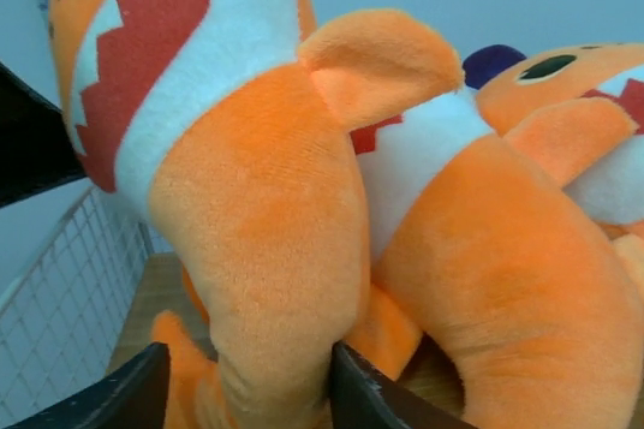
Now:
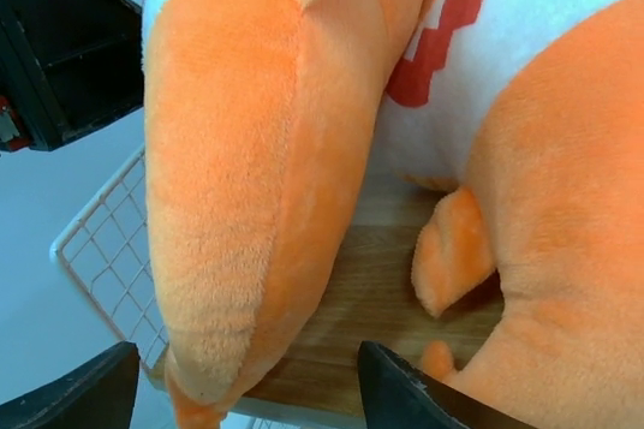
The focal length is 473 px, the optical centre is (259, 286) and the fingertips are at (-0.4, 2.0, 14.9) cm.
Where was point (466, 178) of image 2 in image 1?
[379, 272]
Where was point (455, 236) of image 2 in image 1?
[382, 320]
